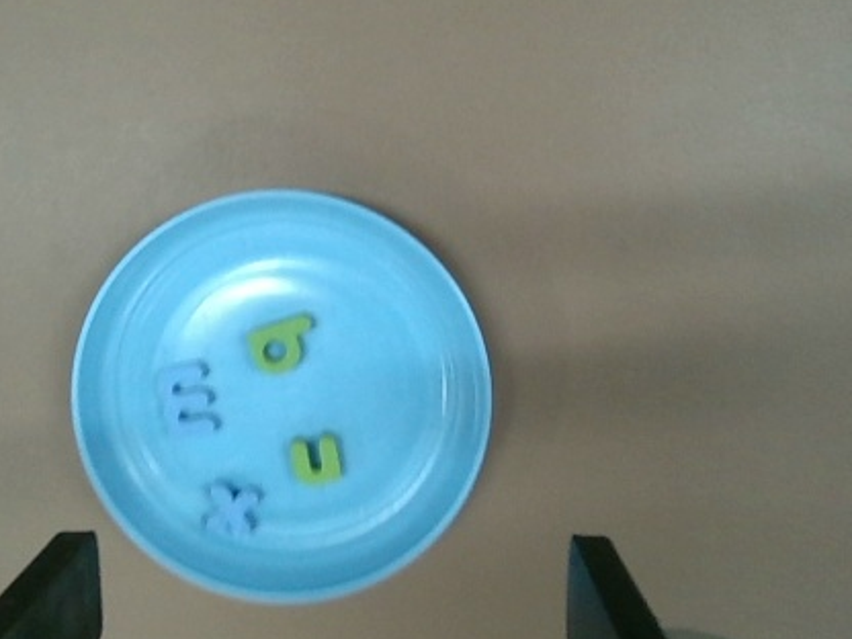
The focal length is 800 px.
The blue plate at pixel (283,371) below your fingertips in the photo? No.
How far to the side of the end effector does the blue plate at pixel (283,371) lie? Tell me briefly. About 4.0 centimetres left, I think.
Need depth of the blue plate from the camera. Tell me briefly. 39.7 centimetres or so.
